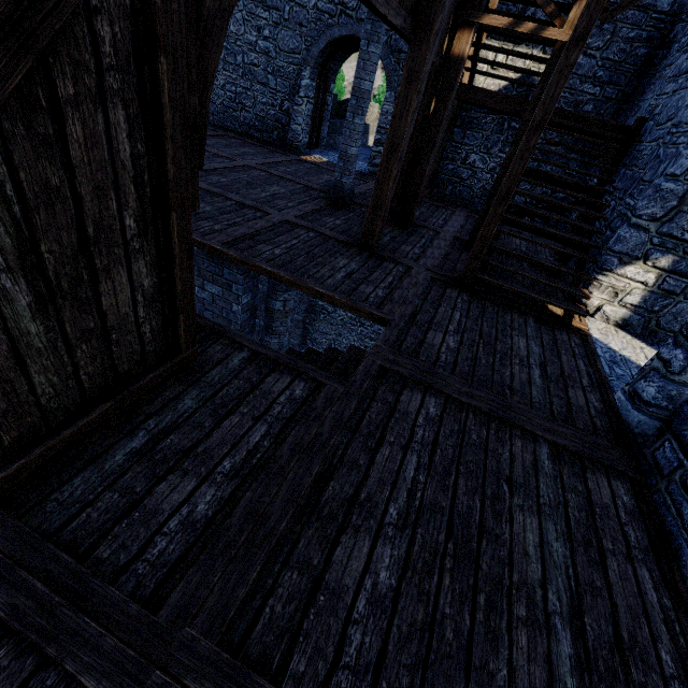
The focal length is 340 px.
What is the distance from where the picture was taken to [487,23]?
5.93 meters

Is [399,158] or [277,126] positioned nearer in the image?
[399,158]

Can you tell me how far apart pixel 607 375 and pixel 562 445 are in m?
1.99

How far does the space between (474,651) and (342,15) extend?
49.0 feet

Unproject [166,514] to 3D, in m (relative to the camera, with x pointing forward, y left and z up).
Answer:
(2.13, 1.10, -1.06)

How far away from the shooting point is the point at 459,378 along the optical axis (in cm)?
387

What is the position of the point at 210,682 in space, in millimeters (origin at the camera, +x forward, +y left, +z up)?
(1585, 617, -1558)

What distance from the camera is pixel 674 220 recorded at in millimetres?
5145

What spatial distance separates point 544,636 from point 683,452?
2.16m

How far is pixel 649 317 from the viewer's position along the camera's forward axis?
19.2 feet

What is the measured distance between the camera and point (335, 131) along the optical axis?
1591cm

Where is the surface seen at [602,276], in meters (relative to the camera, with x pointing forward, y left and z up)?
(5.85, -4.40, 1.14)

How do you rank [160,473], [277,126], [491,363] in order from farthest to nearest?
1. [277,126]
2. [491,363]
3. [160,473]

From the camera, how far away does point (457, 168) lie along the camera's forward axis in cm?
1155

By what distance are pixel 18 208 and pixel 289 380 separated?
223cm

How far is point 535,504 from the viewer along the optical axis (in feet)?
9.18

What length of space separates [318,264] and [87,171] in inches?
155

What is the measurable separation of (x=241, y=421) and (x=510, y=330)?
4.19 m

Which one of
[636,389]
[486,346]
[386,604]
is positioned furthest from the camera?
[486,346]

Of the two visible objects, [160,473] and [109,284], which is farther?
[160,473]

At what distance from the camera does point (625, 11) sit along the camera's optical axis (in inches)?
335

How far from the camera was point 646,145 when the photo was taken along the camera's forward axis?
6.89 m

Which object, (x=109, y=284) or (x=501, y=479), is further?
(x=501, y=479)
